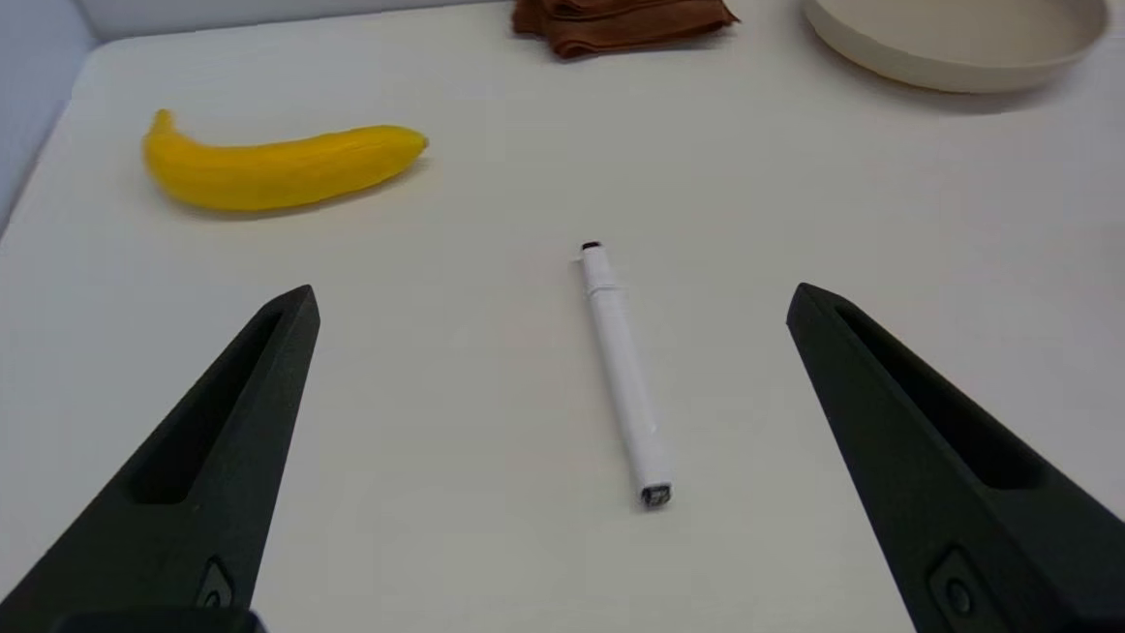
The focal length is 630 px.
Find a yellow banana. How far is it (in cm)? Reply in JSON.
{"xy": [273, 167], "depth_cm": 38.3}
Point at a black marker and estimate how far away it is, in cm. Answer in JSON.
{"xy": [624, 371], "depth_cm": 31.9}
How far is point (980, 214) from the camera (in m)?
0.38
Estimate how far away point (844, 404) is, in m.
0.10
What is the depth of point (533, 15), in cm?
50.5
